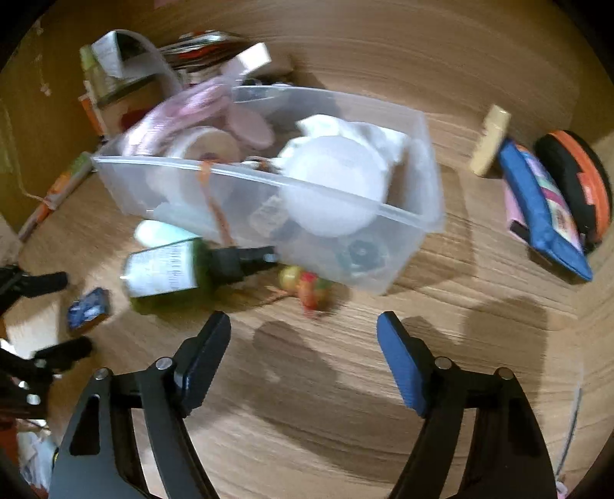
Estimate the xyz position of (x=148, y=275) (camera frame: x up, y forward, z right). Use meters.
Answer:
(-0.010, 0.109, -0.084)

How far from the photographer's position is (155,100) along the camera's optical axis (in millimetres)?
213

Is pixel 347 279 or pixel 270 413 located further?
pixel 347 279

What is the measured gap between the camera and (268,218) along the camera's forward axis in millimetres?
121

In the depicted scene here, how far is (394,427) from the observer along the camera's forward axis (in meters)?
0.097

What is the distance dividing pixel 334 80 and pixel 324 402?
35.6 centimetres

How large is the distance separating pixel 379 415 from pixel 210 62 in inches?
14.98

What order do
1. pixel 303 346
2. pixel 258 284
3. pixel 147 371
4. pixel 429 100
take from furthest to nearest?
pixel 429 100, pixel 258 284, pixel 303 346, pixel 147 371

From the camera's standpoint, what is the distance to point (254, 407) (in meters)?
0.106

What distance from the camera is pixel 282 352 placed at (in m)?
0.125

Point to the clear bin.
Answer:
[268,184]

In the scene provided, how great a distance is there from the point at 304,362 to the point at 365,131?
176mm

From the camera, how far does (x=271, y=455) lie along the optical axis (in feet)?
0.294

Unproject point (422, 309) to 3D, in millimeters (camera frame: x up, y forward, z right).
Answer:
(-35, 139, 78)

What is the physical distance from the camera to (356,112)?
191mm

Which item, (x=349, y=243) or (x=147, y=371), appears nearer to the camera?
(x=147, y=371)

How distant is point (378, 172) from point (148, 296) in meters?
0.152

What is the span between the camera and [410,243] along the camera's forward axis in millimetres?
98
